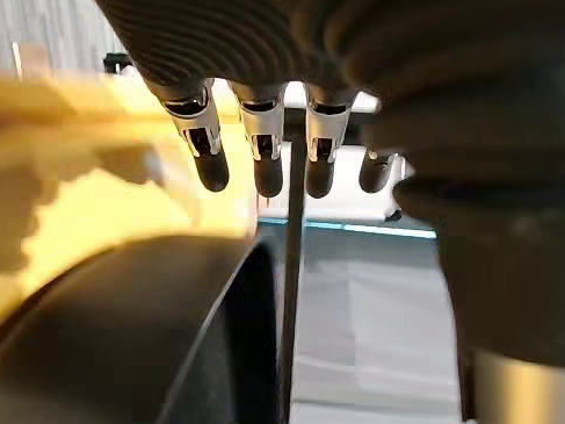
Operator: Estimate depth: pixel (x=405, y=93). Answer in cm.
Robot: 6.1 centimeters
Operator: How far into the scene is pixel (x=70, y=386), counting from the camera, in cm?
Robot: 8.8 centimeters
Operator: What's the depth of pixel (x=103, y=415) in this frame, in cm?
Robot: 8.3 centimeters
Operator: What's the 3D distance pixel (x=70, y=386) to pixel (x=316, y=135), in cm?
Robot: 12.2 centimeters
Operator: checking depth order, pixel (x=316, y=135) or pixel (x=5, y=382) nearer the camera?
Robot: Pixel (x=5, y=382)
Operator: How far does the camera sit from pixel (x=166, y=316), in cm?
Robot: 10.6 centimeters
